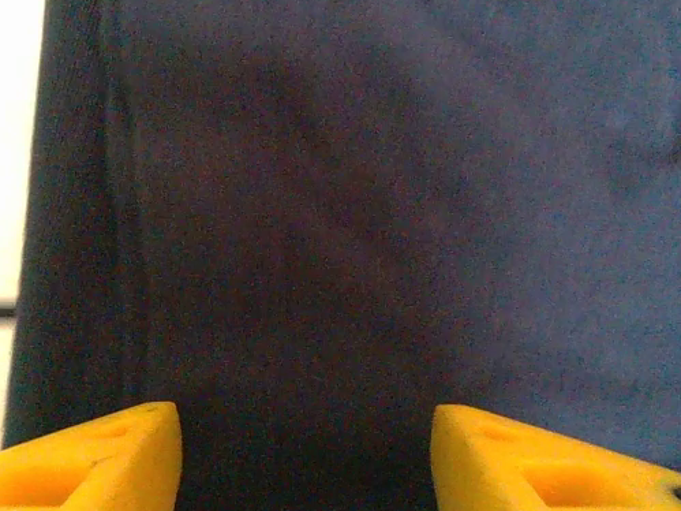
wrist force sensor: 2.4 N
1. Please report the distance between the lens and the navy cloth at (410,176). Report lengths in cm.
approximately 11.3 cm
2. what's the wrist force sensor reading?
2.4 N
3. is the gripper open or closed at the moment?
it's open, with a clear gap between the fingers.
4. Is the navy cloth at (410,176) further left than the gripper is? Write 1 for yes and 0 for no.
0
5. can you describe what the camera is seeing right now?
a dark navy cloth fills most of the view, looking almost black on the left and bluer towards the right. two yellow gripper fingers poke in at the bottom corners. there's a strip of bright white surface along the left edge with a dark line across it.
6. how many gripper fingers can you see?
two
